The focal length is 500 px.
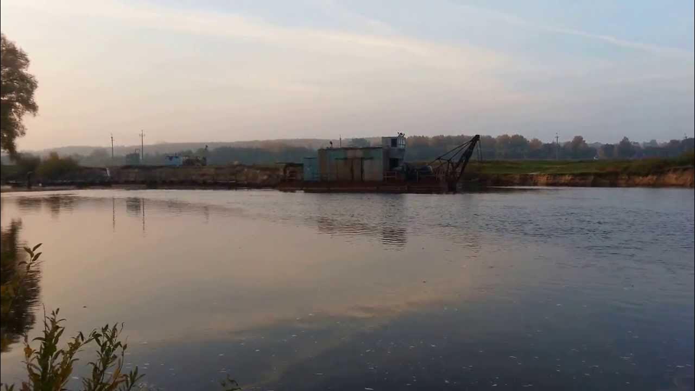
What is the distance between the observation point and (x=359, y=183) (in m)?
65.0

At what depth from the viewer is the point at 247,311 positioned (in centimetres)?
1057

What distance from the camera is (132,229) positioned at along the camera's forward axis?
82.8 feet

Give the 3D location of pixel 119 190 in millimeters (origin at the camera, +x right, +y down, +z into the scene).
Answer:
(-36391, -824, 79938)

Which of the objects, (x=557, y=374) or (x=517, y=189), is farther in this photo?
(x=517, y=189)

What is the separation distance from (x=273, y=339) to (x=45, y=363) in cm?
519

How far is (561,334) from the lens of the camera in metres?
9.33

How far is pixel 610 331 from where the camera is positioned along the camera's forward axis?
31.2ft

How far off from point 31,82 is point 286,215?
17.2 m

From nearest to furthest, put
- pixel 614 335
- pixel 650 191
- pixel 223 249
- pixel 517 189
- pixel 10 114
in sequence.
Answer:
pixel 614 335, pixel 223 249, pixel 10 114, pixel 650 191, pixel 517 189

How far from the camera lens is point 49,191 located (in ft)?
215

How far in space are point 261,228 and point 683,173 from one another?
63122 mm

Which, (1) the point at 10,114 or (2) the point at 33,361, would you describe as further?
(1) the point at 10,114

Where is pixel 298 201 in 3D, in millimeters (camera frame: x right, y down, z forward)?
(-4947, 580, 50938)

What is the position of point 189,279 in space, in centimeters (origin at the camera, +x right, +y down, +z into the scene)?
(-426, 226, 1345)

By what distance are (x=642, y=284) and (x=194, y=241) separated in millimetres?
16235

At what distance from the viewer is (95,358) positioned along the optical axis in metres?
7.92

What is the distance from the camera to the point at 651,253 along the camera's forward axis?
18.6 metres

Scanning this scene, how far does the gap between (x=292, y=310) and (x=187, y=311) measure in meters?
2.21

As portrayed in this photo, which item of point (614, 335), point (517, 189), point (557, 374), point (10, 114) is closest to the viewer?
point (557, 374)

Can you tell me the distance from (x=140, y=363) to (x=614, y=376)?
24.0 ft

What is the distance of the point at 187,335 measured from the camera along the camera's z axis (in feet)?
29.8

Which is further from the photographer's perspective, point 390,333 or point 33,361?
point 390,333
